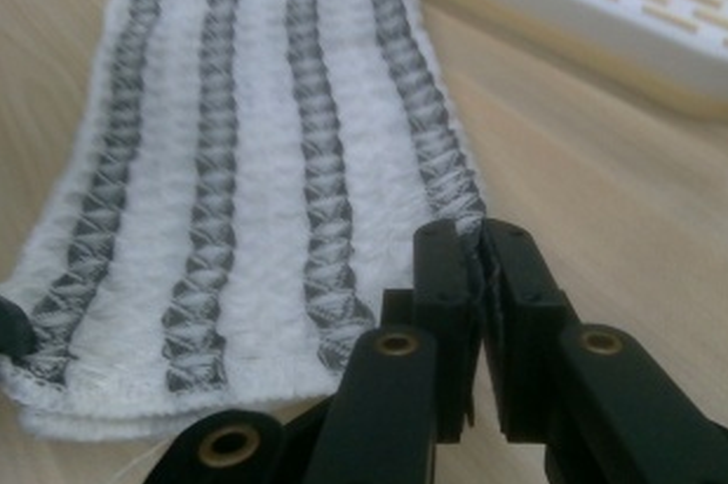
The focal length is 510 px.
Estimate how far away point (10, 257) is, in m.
0.164
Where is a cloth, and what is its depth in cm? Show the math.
Location: (268, 156)
Endpoints: (55, 191), (477, 191)
Apparent size = 477 − 55 = 422 px
Real size ≈ 14.0 cm
Distance from the camera = focal length × real size ÷ apparent size = 510 × 14.0 ÷ 422 = 16.9 cm
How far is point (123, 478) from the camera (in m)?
0.107
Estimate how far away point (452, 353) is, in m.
0.075
